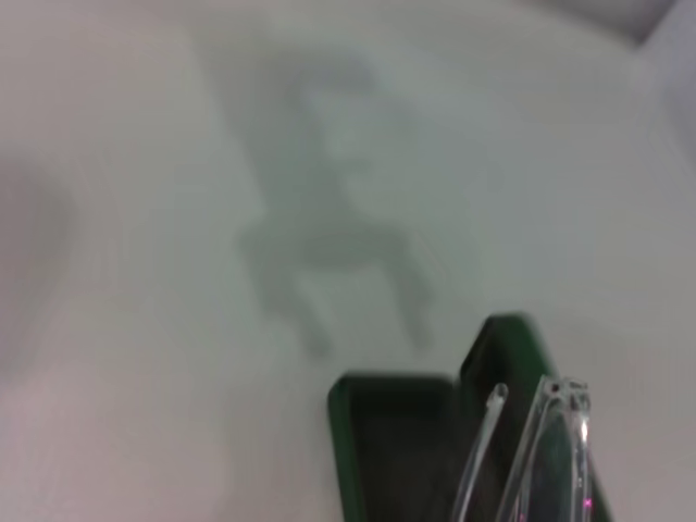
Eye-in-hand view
Check which of the spot at <227, 150> and the spot at <157, 210> is farther from the camera.
The spot at <227, 150>, I'd say.
does the camera sit more than 540 mm from the spot at <37, 445>
No
I'd like the distance from the camera to the spot at <261, 34>. Roughly is fine.
495 mm from the camera.
